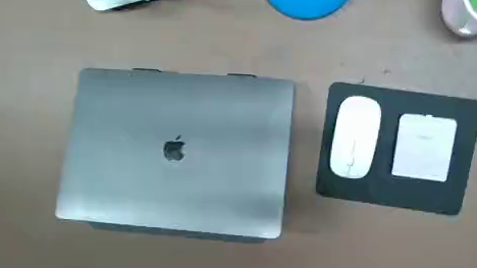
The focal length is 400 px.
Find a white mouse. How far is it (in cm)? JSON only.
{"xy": [360, 113], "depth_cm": 52.2}
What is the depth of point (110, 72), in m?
0.547
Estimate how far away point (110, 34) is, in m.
0.561
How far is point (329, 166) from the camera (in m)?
0.565
